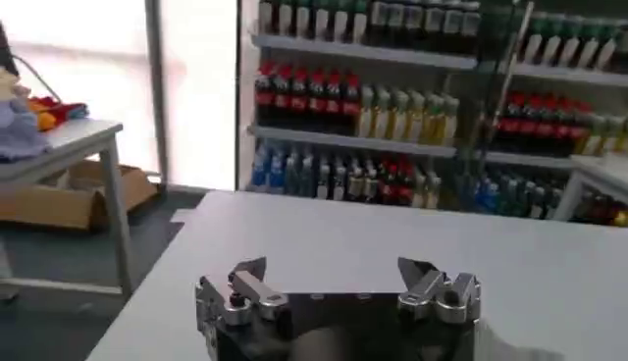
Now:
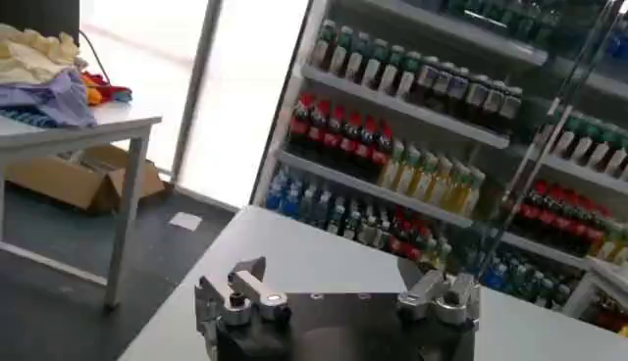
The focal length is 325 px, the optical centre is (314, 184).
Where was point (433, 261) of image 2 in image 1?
[425, 196]
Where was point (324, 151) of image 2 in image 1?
[295, 116]
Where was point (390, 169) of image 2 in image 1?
[363, 117]
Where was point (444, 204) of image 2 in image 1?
[425, 139]
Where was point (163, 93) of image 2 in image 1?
[127, 97]
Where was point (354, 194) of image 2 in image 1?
[337, 151]
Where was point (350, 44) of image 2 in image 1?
[294, 0]
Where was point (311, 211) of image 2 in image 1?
[297, 178]
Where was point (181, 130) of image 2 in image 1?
[155, 130]
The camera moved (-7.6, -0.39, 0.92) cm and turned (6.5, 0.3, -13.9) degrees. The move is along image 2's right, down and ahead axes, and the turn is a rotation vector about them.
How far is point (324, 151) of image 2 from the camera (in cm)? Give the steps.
In image 1: (295, 116)
Lens distortion: small
Corrected for the turn = (295, 116) rotated by (-6.5, -0.3, 13.9) degrees = (306, 151)
Disparity in x = 306 - 324 = -18 px
Pixels from centre = 306 - 314 = -8 px
Depth = (focal length * move right - pixels from centre * move ahead) / disparity = (325 * (-7.6) - (-8) * 0.92) / (-18) = (-2470 - (-7.36)) / (-18) = -2462.64 / (-18) = 136.8 cm
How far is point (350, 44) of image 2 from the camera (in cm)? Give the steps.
In image 1: (294, 0)
Lens distortion: small
Corrected for the turn = (294, 0) rotated by (-6.5, -0.3, 13.9) degrees = (331, 46)
Disparity in x = 331 - 350 = -19 px
Pixels from centre = 331 - 314 = 17 px
Depth = (focal length * move right - pixels from centre * move ahead) / disparity = (325 * (-7.6) - 17 * 0.92) / (-19) = (-2470 - 15.64) / (-19) = -2485.64 / (-19) = 130.8 cm
